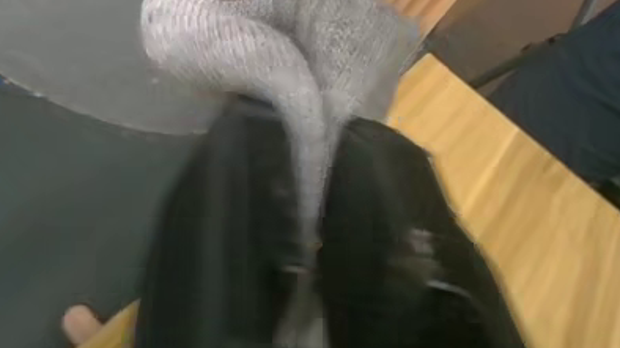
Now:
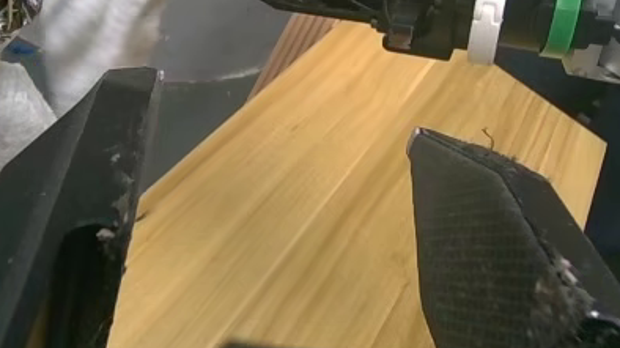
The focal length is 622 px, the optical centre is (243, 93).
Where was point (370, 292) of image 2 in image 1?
out of view
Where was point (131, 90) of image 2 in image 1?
on the gripper
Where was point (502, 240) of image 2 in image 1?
on the gripper
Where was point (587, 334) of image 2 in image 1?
on the gripper
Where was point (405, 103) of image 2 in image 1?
hidden
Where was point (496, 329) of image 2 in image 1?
on the gripper
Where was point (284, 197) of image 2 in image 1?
out of view
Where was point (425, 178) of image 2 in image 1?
on the gripper
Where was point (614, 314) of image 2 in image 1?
on the gripper
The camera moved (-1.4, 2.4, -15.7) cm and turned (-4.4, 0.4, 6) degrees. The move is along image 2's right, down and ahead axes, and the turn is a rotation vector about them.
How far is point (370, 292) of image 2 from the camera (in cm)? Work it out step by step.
In image 1: out of view, so can't triangulate
Depth ≈ 38.1 cm
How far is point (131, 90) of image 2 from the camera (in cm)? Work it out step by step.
In image 1: it moves with the camera, so can't triangulate
Depth ≈ 8.4 cm
